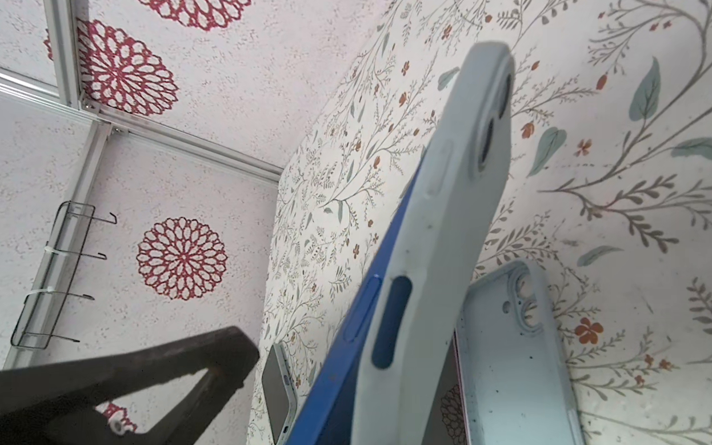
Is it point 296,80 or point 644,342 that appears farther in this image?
point 296,80

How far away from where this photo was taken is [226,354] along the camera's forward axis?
0.128m

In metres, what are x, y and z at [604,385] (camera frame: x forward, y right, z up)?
(0.182, 0.126, -0.078)

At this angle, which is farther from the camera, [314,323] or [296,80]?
[296,80]

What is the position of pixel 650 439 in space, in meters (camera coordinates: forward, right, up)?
(0.159, 0.133, -0.092)

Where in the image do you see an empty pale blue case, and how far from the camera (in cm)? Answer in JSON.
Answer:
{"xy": [530, 411], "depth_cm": 21.2}

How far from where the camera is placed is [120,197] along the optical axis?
806mm

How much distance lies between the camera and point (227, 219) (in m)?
0.901

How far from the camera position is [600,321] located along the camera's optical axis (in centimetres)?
19.2

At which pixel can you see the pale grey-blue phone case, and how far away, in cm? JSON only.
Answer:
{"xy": [447, 227], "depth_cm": 10.2}

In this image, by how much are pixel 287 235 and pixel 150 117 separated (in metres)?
0.392

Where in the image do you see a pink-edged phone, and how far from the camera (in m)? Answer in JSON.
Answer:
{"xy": [447, 430], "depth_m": 0.259}

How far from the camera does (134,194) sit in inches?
32.39

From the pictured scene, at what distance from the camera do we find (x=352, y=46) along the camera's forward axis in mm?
666

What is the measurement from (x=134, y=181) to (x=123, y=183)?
1.9 cm

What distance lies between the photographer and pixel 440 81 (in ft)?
1.286

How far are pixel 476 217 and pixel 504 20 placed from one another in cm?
27.2

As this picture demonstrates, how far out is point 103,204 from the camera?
787mm

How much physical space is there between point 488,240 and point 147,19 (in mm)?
664
